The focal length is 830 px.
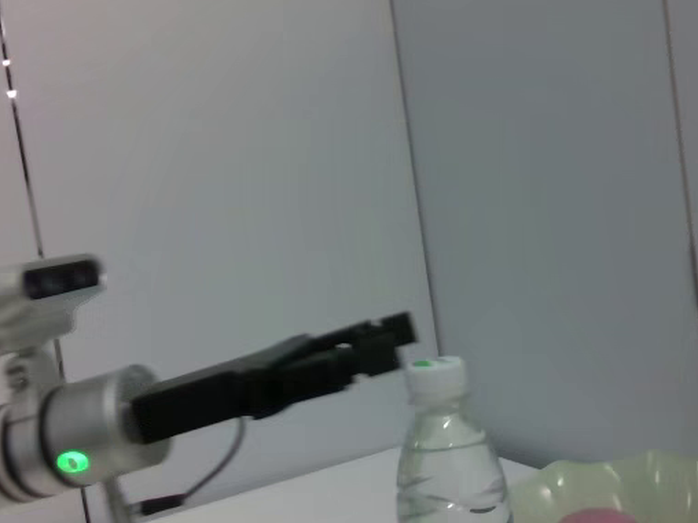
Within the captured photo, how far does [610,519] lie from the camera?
0.493 meters

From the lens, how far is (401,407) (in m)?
0.936

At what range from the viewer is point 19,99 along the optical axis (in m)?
0.778

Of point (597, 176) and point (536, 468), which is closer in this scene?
point (597, 176)

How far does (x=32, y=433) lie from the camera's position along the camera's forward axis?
0.469 metres

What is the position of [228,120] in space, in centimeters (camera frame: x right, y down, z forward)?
(-12.2, -14.4, 85.7)

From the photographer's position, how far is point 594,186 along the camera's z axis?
2.239 ft

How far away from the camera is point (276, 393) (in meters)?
0.468

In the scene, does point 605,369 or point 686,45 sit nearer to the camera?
point 686,45

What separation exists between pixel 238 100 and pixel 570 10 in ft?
1.141

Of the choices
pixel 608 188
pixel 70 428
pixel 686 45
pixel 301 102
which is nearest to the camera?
pixel 70 428

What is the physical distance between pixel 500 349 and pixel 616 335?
176 mm

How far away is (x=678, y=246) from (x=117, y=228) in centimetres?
50.9

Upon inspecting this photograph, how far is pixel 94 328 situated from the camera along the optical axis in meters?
0.810

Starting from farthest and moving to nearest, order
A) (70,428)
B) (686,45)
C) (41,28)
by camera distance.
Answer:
(41,28)
(686,45)
(70,428)

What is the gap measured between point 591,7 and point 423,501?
43.0 centimetres

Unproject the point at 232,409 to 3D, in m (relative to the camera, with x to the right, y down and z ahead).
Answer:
(-0.064, 0.082, 0.464)

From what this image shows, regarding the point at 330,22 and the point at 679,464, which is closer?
the point at 679,464

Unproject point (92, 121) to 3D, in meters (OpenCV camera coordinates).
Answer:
(-0.242, -0.132, 0.804)

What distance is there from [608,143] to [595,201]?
0.049m

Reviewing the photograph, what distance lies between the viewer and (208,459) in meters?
0.854

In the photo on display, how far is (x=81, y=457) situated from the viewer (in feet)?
1.530

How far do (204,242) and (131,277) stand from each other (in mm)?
79
